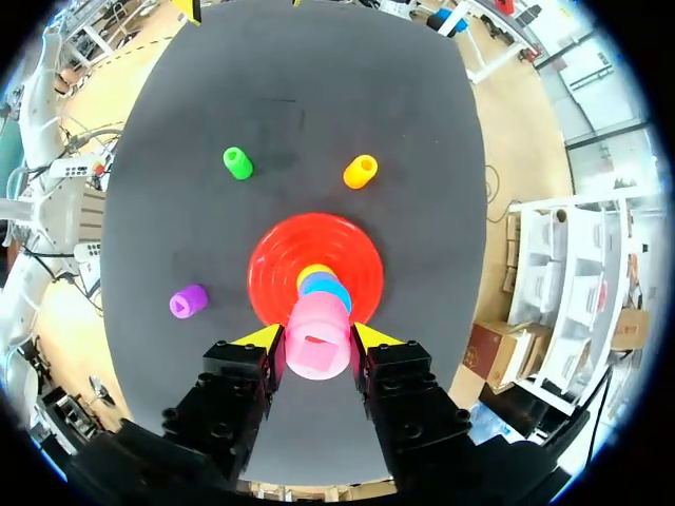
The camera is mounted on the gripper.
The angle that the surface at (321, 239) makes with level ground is 1°.
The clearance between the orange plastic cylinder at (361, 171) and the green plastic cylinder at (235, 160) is 11.6 centimetres.
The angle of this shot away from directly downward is 9°.
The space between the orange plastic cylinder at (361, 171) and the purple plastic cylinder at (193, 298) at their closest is 23.4 centimetres.
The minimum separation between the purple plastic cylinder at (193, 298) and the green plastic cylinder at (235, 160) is 14.9 centimetres.
